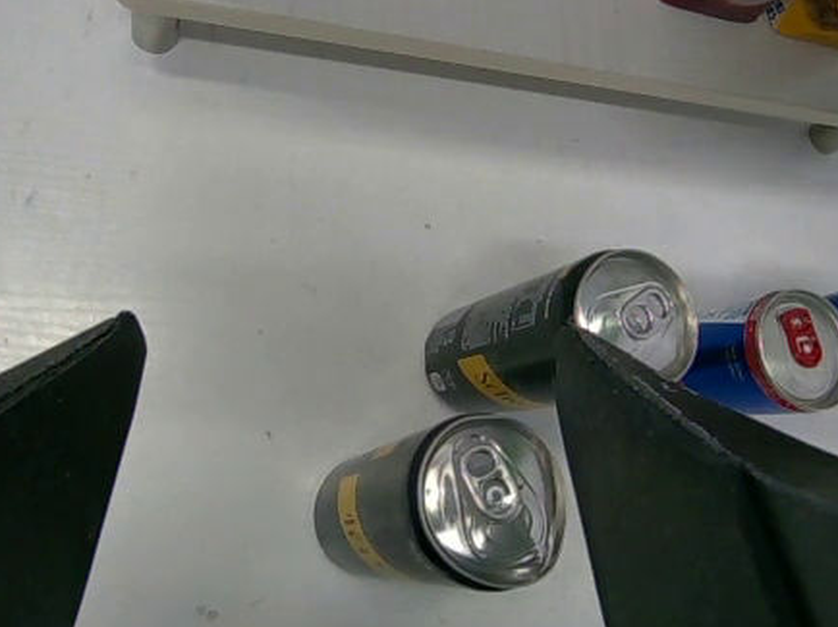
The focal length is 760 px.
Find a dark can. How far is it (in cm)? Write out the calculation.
Location: (458, 504)
Endpoints: (440, 423), (440, 583)
Span in the image = 583 − 423 = 160 px
True span ≈ 5.0 cm
Depth = focal length × true span ÷ span in the image = 760 × 5.0 ÷ 160 = 23.8 cm
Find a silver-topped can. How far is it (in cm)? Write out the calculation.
Location: (775, 352)
Endpoints: (769, 294), (769, 411)
Span in the image = 411 − 294 = 117 px
True span ≈ 4.9 cm
Depth = focal length × true span ÷ span in the image = 760 × 4.9 ÷ 117 = 31.8 cm
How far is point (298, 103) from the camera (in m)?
0.423
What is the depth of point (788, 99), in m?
0.444
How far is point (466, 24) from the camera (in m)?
0.391
